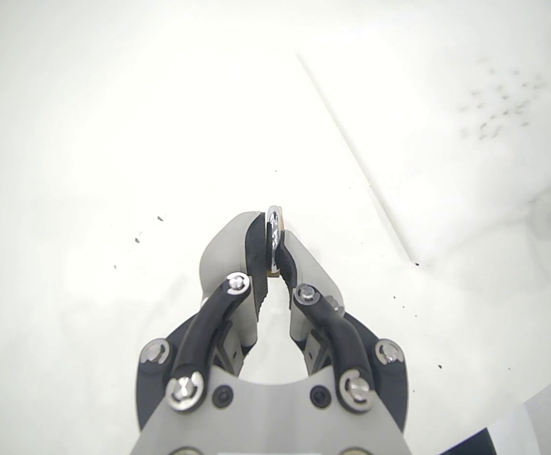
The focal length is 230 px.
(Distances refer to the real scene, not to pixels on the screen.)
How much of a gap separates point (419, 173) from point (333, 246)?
0.092m

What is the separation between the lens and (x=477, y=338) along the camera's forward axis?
0.577ft

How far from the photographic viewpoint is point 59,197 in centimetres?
17.6

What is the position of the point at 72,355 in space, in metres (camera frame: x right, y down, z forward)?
(-0.156, 0.098, 0.165)

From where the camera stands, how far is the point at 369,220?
181mm

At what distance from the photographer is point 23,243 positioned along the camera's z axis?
17.2 cm

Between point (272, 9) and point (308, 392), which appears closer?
point (308, 392)

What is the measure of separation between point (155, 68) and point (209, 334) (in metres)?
0.217

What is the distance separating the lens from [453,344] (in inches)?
6.89

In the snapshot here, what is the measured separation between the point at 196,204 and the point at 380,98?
172 mm

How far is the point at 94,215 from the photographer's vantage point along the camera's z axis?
0.176m

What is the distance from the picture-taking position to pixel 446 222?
0.182 meters

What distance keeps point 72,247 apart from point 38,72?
162 mm

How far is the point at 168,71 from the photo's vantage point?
0.190m

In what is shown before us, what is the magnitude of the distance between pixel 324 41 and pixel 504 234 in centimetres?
22.3

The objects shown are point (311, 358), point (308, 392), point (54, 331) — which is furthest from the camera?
point (54, 331)

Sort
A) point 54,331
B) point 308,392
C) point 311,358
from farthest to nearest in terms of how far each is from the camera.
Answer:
point 54,331 → point 311,358 → point 308,392

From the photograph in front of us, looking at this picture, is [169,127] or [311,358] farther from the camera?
[169,127]

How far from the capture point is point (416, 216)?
182mm

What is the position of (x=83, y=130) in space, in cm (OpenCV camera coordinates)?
(-15.6, -7.8, 18.3)

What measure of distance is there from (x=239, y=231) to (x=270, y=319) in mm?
94

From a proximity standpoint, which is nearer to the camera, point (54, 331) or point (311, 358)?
point (311, 358)

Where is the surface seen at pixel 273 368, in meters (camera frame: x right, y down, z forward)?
(-0.002, 0.106, 0.169)
